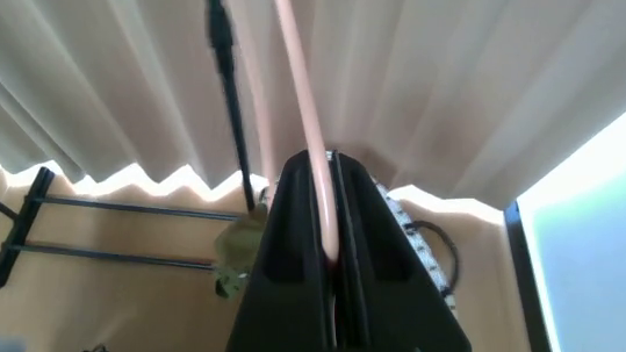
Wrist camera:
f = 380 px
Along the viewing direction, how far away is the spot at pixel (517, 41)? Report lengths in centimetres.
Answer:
around 73 cm
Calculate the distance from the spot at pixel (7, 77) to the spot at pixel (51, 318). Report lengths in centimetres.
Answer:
around 62 cm
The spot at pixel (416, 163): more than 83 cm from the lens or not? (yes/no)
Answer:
yes
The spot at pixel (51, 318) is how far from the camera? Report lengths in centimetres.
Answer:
around 95 cm
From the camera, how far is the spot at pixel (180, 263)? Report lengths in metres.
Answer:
around 1.05 m
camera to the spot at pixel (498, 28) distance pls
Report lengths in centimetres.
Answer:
around 71 cm
